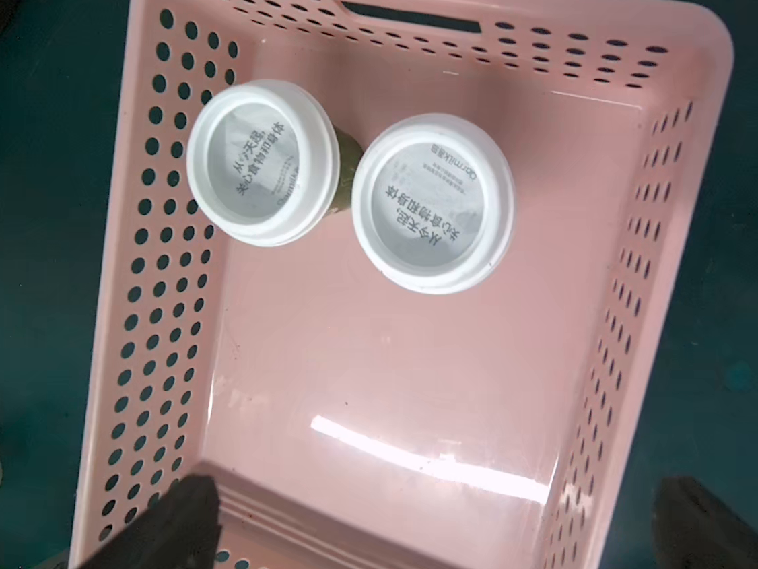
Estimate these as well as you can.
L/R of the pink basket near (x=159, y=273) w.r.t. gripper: Left
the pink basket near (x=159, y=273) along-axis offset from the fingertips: 5.9 in
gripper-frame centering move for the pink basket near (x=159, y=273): Left 5.7 in, then down 1.3 in
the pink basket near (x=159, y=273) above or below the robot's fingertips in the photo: Above
